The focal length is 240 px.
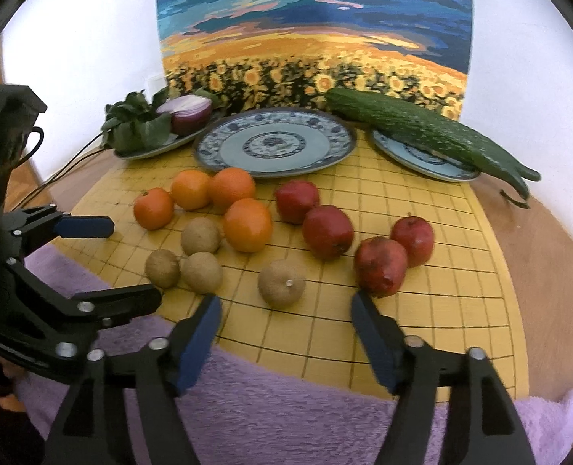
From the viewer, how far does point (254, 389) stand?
0.294 ft

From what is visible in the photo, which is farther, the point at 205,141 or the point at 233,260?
the point at 205,141

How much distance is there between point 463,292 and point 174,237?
21.1cm

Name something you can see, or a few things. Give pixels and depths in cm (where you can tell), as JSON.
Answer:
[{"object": "halved red onion", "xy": [189, 112], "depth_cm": 24.4}, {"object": "empty blue-patterned plate", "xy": [273, 141], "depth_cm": 24.8}, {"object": "yellow gridded board", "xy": [438, 283], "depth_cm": 12.6}, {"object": "smaller plate carrying cucumbers", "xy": [408, 156]}]

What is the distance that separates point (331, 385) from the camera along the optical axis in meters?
0.094

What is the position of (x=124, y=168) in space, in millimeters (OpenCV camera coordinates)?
(-220, -88, 254)

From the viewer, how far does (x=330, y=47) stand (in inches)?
9.54

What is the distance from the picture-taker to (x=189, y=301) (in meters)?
0.128

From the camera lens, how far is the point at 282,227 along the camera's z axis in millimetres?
165

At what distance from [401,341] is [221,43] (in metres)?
0.399

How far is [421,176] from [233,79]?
0.300 m

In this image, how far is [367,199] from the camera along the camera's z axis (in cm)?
18.2

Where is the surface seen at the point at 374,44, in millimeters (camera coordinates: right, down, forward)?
(119, -254, 224)

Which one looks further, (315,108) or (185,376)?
(315,108)

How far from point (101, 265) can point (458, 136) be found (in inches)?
14.06

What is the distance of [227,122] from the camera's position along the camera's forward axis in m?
0.273

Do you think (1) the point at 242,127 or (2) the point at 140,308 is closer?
(2) the point at 140,308

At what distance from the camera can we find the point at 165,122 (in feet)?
0.774
